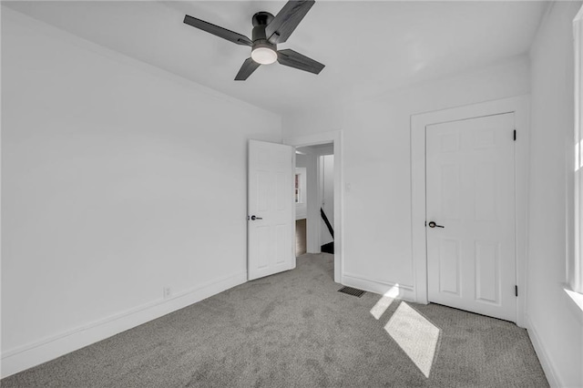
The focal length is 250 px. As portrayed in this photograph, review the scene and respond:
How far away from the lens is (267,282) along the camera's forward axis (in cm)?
352

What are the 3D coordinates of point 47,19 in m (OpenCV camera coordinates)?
(-1.82, -1.30, 1.88)

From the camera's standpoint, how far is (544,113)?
1879 millimetres

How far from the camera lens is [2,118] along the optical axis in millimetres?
1752

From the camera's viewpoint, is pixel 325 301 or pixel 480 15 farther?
pixel 325 301

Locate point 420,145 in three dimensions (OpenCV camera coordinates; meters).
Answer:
(1.47, -0.55, 2.86)

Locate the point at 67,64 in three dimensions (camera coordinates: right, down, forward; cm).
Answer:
(-182, -106, 204)

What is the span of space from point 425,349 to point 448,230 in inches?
49.6

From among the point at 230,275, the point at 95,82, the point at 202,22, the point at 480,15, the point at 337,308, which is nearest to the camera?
the point at 202,22

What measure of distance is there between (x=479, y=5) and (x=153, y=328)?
3.69 meters

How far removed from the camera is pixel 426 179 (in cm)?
284

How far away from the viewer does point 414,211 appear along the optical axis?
2895 millimetres

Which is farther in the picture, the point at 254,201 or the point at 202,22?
the point at 254,201

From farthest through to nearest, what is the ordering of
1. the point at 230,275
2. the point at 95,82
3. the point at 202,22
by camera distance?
the point at 230,275 > the point at 95,82 > the point at 202,22

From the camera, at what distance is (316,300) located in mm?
2961

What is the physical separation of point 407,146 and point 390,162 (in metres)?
0.27

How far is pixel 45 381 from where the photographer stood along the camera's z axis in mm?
1714

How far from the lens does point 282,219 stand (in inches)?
156

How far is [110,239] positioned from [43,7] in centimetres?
180

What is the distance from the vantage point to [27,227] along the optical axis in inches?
72.7

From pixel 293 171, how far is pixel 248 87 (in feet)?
5.08

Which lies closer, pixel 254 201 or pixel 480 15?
pixel 480 15

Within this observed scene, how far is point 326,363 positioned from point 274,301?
3.84ft
